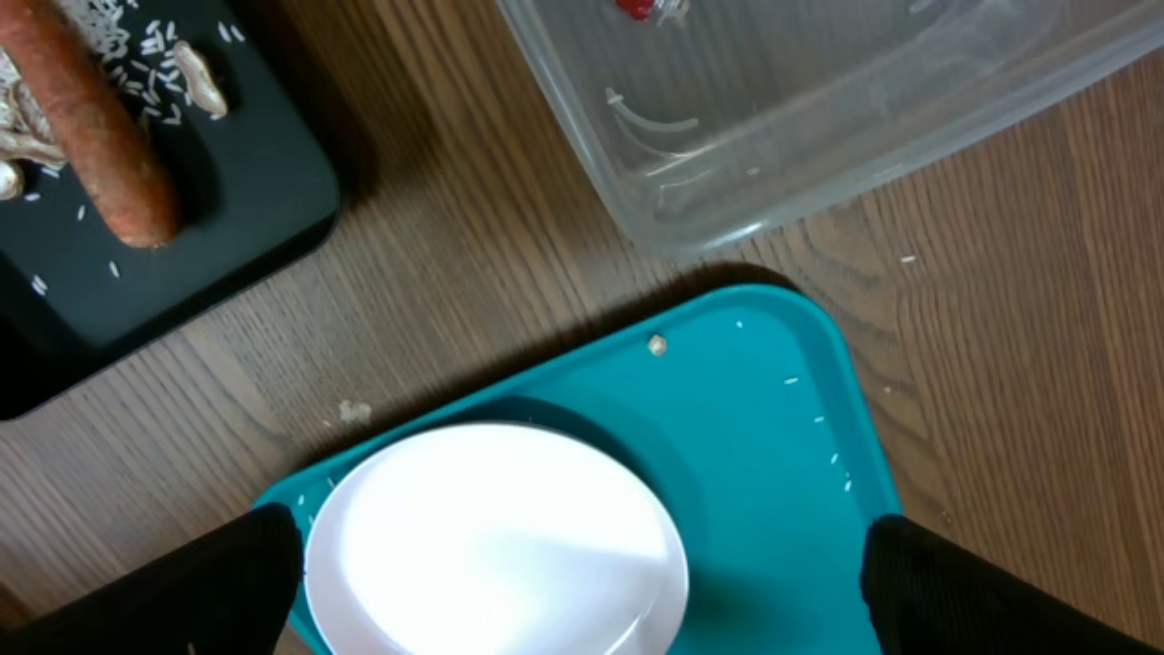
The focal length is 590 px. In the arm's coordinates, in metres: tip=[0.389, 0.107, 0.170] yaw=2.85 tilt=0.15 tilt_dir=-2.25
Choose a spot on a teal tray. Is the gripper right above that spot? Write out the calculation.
Teal tray: at (730, 417)
Where the gripper would land: (562, 280)
Offset right in the picture: about 0.081 m
Offset up in the picture: about -0.067 m
Picture right, in the arm's axes = (cos(yaw), sin(yaw)) = (cos(2.85), sin(2.85)) = (-0.958, 0.287)
Picture up, in the arm's axes = (-sin(yaw), cos(yaw)) = (-0.287, -0.958)
Move = offset right * picture right + offset up * picture up = 0.081 * (-0.958, 0.287) + (-0.067) * (-0.287, -0.958) = (-0.058, 0.087) m
Target = tip + move = (0.389, 0.107) + (-0.058, 0.087) = (0.331, 0.194) m
Length of the move = sqrt((-0.058)^2 + 0.087^2) = 0.105 m
Lined up (within 0.02 m)? 0.105 >= 0.02, so no
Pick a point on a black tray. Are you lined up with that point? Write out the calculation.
Black tray: at (248, 164)
Where the gripper would land: (562, 280)
Offset right in the picture: about -0.128 m
Offset up in the picture: about 0.049 m
Picture right, in the arm's axes = (cos(yaw), sin(yaw)) = (cos(2.85), sin(2.85)) = (-0.958, 0.287)
Picture up, in the arm's axes = (-sin(yaw), cos(yaw)) = (-0.287, -0.958)
Move = offset right * picture right + offset up * picture up = -0.128 * (-0.958, 0.287) + 0.049 * (-0.287, -0.958) = (0.109, -0.084) m
Target = tip + move = (0.389, 0.107) + (0.109, -0.084) = (0.498, 0.023) m
Length of the move = sqrt(0.109^2 + (-0.084)^2) = 0.138 m
Lined up (within 0.02 m)? 0.138 >= 0.02, so no
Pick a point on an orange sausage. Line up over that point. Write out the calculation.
Orange sausage: at (128, 182)
Where the gripper would land: (562, 280)
Offset right in the picture: about -0.161 m
Offset up in the picture: about 0.043 m
Picture right, in the arm's axes = (cos(yaw), sin(yaw)) = (cos(2.85), sin(2.85)) = (-0.958, 0.287)
Picture up, in the arm's axes = (-sin(yaw), cos(yaw)) = (-0.287, -0.958)
Move = offset right * picture right + offset up * picture up = -0.161 * (-0.958, 0.287) + 0.043 * (-0.287, -0.958) = (0.142, -0.087) m
Target = tip + move = (0.389, 0.107) + (0.142, -0.087) = (0.531, 0.020) m
Length of the move = sqrt(0.142^2 + (-0.087)^2) = 0.167 m
Lined up to begin with (within 0.02 m)? 0.167 >= 0.02, so no
